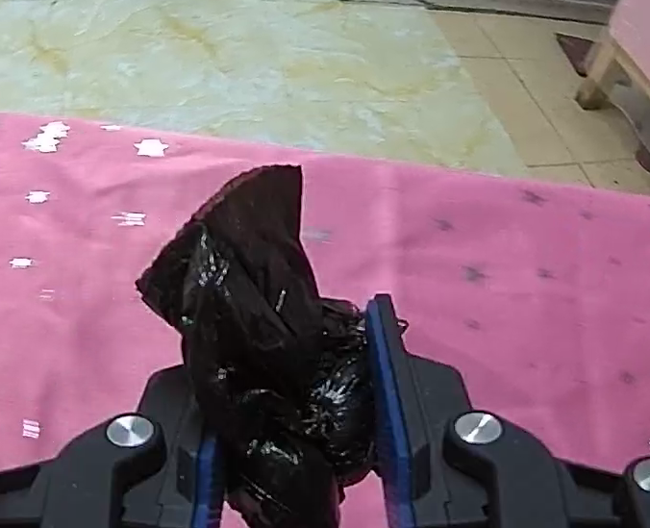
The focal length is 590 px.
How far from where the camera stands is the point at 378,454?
106mm

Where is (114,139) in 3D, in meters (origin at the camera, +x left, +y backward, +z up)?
(0.108, -0.285, 0.062)

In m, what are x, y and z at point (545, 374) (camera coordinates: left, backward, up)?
(-0.099, -0.251, -0.052)

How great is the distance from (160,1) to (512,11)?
52.32 inches

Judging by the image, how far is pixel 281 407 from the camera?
0.097 metres

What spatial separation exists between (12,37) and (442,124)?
131.2cm

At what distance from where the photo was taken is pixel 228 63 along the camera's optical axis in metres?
1.588

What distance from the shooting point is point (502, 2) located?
2031 mm

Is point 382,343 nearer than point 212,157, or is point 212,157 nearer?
point 382,343

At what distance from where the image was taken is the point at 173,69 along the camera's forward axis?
1.534m

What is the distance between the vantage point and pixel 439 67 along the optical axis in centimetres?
175.8

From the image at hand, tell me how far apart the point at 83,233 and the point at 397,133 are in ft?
4.432

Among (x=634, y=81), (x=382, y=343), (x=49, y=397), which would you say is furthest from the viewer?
(x=634, y=81)

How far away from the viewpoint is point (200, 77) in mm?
1528

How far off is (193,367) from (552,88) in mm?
1972

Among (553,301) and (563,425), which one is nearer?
(563,425)

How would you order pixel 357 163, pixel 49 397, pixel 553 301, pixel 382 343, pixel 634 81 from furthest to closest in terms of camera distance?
pixel 634 81 → pixel 357 163 → pixel 553 301 → pixel 49 397 → pixel 382 343

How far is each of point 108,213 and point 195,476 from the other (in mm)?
205

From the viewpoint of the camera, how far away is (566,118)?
5.642ft

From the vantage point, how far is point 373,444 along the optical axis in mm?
108

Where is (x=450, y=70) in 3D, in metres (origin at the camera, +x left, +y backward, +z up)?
(-0.399, -1.749, 0.596)

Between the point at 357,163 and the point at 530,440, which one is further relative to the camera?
the point at 357,163

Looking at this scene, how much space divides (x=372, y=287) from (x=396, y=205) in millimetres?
53
